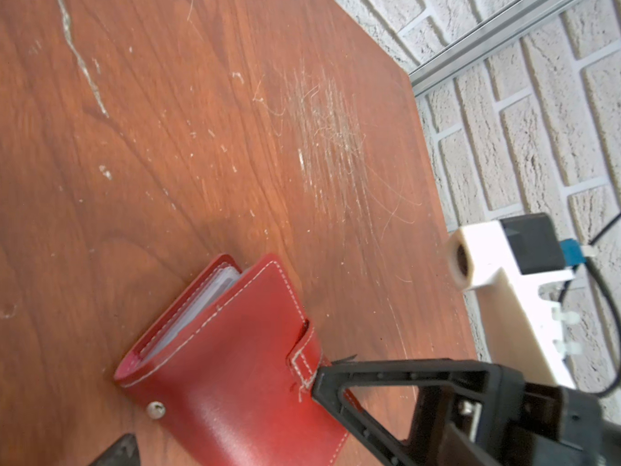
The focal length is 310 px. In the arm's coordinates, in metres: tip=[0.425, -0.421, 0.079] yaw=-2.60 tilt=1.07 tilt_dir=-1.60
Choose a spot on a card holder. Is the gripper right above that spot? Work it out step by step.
Card holder: pixel (219, 370)
Spot straight below the gripper: (218, 438)
Error right in the picture ≈ -0.004 m
Error up in the picture ≈ 0.024 m
Picture right, in the arm's axes = (cos(yaw), sin(yaw)) = (cos(-2.60), sin(-2.60)) = (-0.857, -0.516)
Picture up, in the arm's axes = (-sin(yaw), cos(yaw)) = (0.516, -0.857)
Move = error right × picture right + error up × picture up = -0.004 × (-0.857, -0.516) + 0.024 × (0.516, -0.857) = (0.016, -0.019) m
New position = tip + move = (0.425, -0.421) + (0.016, -0.019) = (0.441, -0.440) m
Distance to move = √(0.016² + (-0.019)²) = 0.025 m
Lined up (within 0.02 m)? 0.025 ≥ 0.02, so no
